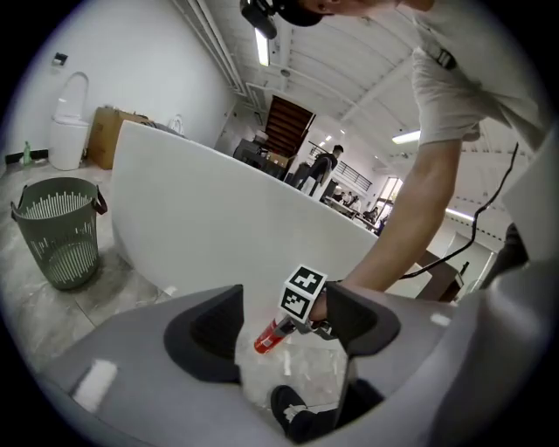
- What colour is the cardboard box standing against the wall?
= The cardboard box is brown.
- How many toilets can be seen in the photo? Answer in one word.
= One
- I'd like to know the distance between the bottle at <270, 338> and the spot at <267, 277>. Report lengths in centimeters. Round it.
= 18
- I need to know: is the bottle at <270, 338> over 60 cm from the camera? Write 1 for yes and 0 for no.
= 0
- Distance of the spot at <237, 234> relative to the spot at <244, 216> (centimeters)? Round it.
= 5
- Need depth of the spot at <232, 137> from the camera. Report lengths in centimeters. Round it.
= 426
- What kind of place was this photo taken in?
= It was taken indoors, in a large room with white walls and a high white ceiling.
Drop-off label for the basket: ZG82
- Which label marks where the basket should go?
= The basket should go to the place labelled ZG82.
